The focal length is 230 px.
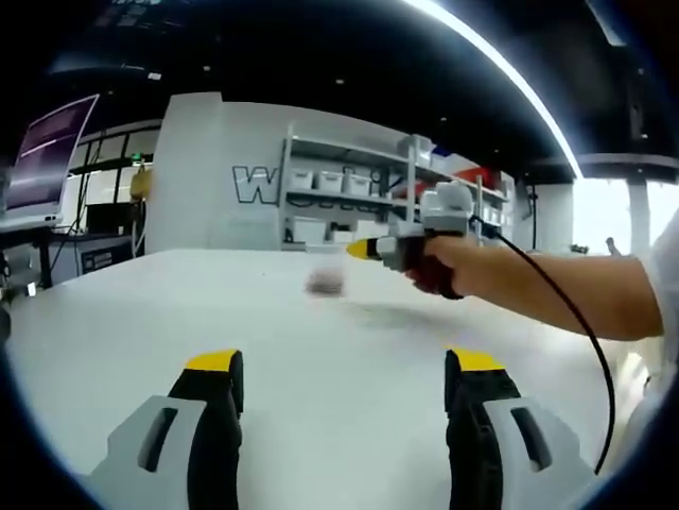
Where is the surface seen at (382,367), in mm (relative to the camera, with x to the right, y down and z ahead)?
(35, 100, 182)

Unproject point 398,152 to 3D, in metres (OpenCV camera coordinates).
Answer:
(0.860, -1.586, 3.173)

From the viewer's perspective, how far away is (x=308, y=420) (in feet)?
0.368

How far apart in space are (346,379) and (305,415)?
5.3 centimetres

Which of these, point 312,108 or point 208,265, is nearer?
point 208,265

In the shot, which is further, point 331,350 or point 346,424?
point 331,350

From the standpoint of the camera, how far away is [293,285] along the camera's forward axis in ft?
1.495

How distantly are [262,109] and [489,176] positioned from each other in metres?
4.769

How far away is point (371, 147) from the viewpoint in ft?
10.292

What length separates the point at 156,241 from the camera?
197.0cm

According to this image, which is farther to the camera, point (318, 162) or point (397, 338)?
point (318, 162)

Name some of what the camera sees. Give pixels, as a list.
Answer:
- resealable bag (327,278)

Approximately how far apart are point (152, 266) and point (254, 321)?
1.638 feet

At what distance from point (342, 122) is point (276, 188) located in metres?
1.404

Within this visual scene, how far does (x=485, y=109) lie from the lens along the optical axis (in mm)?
2335

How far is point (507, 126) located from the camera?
255.6 centimetres

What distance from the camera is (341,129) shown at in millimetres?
2915

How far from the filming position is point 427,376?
163 mm
